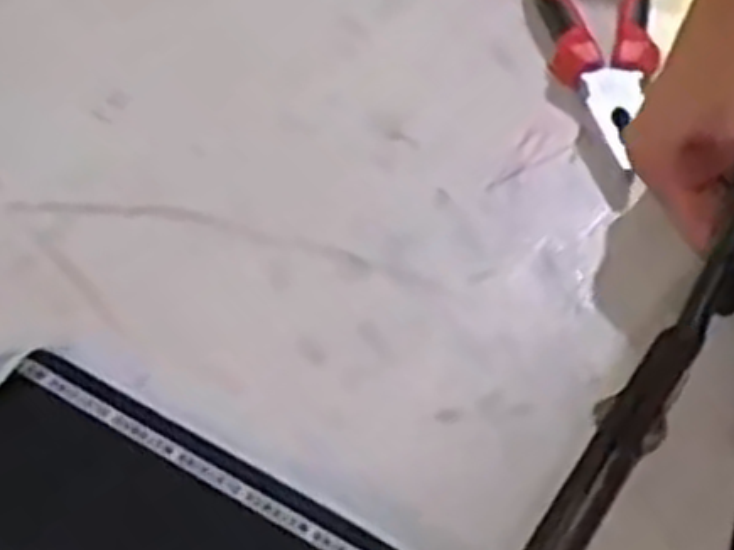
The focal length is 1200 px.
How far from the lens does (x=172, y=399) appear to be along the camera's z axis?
452 mm

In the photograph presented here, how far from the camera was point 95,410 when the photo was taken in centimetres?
44.8

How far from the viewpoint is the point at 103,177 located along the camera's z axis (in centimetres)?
51.8

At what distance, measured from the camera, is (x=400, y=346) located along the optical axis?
45.5 centimetres

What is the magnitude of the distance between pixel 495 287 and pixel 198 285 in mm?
116

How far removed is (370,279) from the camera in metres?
0.473

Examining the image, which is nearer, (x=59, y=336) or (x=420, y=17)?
(x=59, y=336)

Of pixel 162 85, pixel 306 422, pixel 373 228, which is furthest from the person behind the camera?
pixel 162 85

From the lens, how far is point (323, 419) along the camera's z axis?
0.443 metres

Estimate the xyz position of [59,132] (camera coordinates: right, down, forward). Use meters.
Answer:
(-0.134, -0.063, 0.538)

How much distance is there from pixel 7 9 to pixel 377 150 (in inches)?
7.96

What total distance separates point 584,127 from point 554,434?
14.6 centimetres

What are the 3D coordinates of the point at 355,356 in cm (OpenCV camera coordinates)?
(-0.4, 3.1, 45.3)

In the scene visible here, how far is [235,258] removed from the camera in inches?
18.81

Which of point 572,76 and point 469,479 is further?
point 572,76

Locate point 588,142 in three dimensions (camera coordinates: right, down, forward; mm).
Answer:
(94, -57, 509)

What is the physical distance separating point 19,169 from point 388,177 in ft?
0.529

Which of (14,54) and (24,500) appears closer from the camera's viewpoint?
(24,500)

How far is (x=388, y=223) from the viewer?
487 mm

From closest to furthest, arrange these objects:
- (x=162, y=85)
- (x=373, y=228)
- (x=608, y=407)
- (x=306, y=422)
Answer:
(x=608, y=407)
(x=306, y=422)
(x=373, y=228)
(x=162, y=85)

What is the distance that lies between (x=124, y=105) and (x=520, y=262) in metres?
0.195

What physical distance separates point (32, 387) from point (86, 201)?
95 millimetres

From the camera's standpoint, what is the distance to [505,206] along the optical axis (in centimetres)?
49.2
